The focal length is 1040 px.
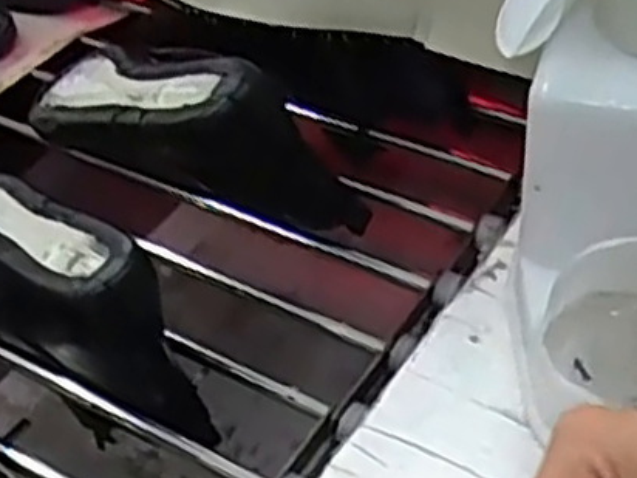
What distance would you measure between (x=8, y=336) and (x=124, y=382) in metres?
0.084

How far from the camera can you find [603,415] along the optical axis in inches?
12.97

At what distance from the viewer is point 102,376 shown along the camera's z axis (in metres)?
0.642

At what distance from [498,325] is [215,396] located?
0.279 meters

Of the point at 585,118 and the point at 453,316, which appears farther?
the point at 453,316

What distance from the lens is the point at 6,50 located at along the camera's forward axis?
2.986 ft

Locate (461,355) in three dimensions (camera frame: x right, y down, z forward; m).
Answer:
(0.081, 0.066, 0.589)

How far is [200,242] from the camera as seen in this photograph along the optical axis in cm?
95.0

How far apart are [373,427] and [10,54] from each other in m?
0.527

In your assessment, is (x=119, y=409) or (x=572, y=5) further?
(x=119, y=409)

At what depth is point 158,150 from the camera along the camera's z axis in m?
0.715

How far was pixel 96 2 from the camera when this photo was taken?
0.977m

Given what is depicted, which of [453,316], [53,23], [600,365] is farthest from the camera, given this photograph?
[53,23]

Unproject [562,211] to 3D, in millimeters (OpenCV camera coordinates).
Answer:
(126, -14, 539)

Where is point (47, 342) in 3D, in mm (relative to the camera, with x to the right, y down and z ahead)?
(-166, 63, 631)

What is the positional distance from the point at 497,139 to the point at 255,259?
10.06 inches

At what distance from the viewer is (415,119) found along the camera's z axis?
0.770m

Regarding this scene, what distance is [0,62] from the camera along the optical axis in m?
0.900

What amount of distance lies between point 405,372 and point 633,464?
27.3 centimetres

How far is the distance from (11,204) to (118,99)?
0.106 metres

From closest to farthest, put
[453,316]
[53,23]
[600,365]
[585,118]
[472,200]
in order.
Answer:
[585,118]
[600,365]
[453,316]
[472,200]
[53,23]

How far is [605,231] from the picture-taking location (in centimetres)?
54.1

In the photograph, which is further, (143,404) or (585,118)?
(143,404)
